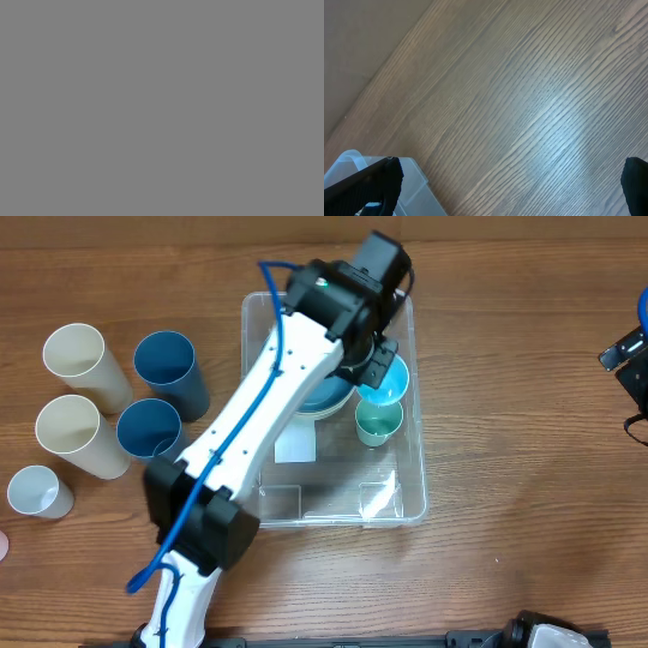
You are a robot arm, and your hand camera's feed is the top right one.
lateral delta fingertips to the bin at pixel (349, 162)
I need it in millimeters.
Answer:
261mm to the left.
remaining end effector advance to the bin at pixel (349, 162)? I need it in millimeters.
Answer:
Approx. 217mm.
